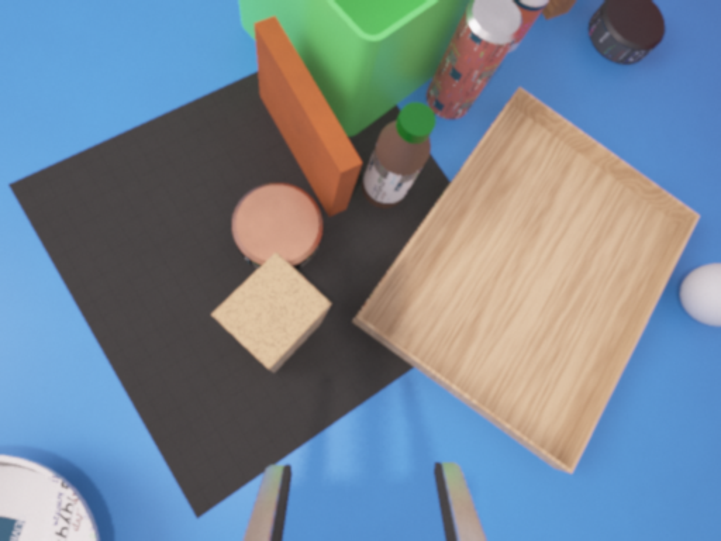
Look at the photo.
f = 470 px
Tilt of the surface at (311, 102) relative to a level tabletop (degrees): 1
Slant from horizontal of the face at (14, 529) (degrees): 0
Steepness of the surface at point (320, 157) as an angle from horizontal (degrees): 90
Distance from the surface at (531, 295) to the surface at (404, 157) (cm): 21.6
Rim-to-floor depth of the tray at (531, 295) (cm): 2.7
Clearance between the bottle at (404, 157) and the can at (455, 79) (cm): 8.6
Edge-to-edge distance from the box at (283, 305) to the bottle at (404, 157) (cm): 13.1
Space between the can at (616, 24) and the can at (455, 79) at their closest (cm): 18.9
